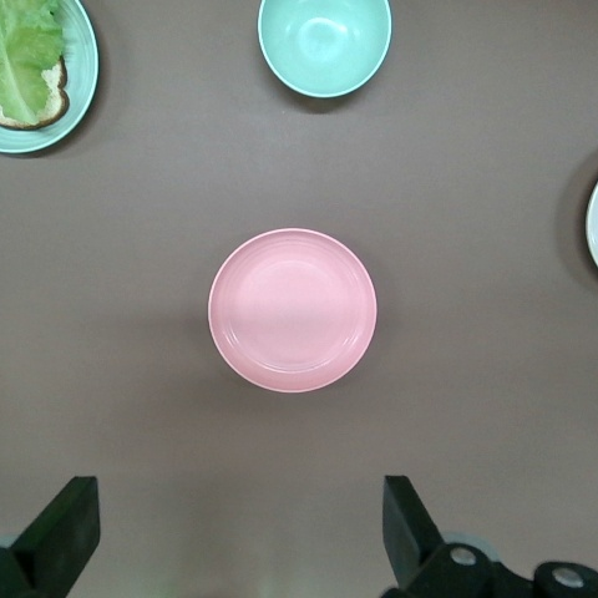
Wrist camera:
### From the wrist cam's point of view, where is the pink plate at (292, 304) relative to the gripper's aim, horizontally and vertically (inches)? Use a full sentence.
The lateral and vertical move bringing the gripper in line with the pink plate is 1.3 inches to the right and 1.0 inches up.

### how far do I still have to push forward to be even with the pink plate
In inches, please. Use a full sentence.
For the fingertips to be even with the pink plate, the arm must advance 16.7 inches.

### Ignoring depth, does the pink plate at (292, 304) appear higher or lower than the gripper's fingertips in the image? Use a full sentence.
In the image, the pink plate at (292, 304) appears higher than the gripper's fingertips.

